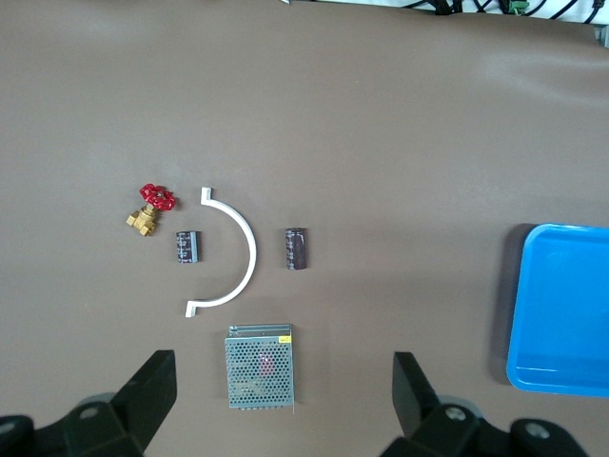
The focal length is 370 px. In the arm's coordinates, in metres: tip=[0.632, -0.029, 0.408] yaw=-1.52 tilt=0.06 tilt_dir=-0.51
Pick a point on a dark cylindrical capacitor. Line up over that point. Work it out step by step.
Dark cylindrical capacitor: at (298, 247)
Where the gripper would land: (293, 265)
Gap right in the picture ≈ 0.008 m
Gap up in the picture ≈ 0.027 m
Picture right, in the arm's axes = (cos(yaw), sin(yaw)) = (cos(-1.52), sin(-1.52)) = (0.051, -0.999)
Picture up, in the arm's axes = (-sin(yaw), cos(yaw)) = (0.999, 0.051)
Move = gap right × picture right + gap up × picture up = 0.008 × (0.051, -0.999) + 0.027 × (0.999, 0.051) = (0.027, -0.007) m
Goal = tip + move = (0.632, -0.029) + (0.027, -0.007) = (0.659, -0.036) m
Length of the move = √(0.027² + (-0.007)²) = 0.028 m
Lined up before the move (within 0.02 m)? 0.028 ≥ 0.02, so no
